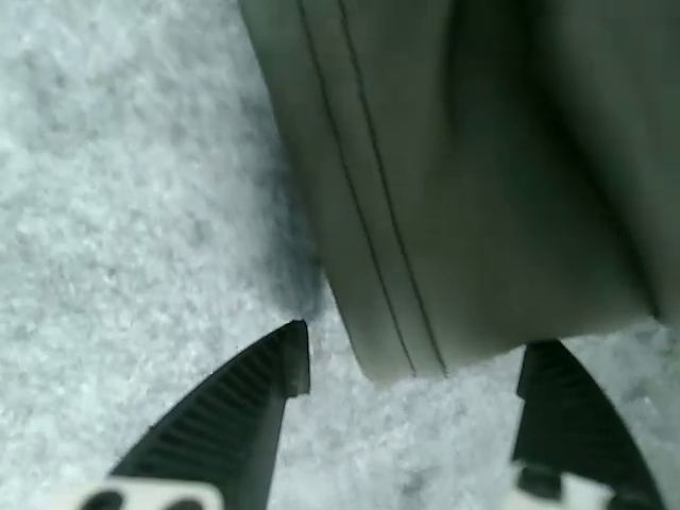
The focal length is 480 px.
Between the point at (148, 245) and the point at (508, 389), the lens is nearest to the point at (148, 245).
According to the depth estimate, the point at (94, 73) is 9.9cm from the camera.
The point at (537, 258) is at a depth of 11.6cm.
